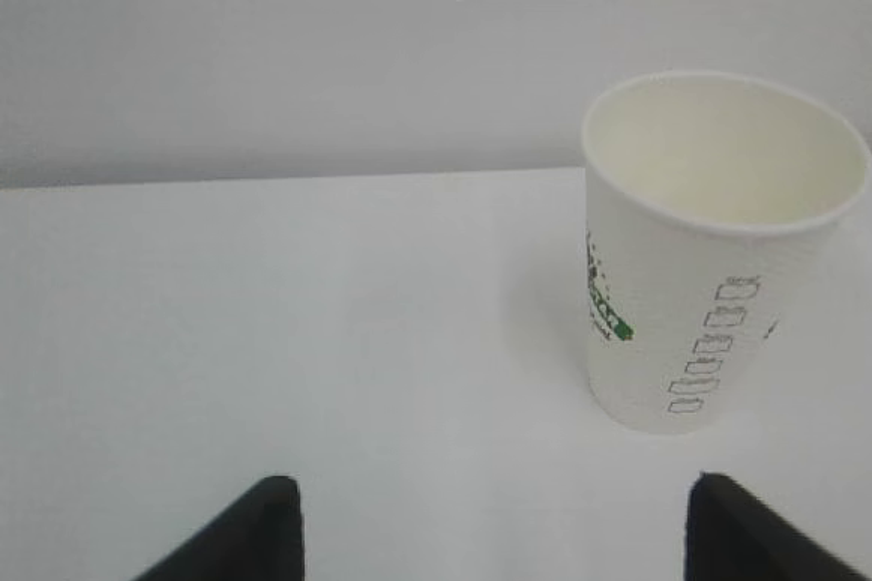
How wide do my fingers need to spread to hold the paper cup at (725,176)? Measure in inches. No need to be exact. 3 in.
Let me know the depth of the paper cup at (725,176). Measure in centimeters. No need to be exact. 27 cm.
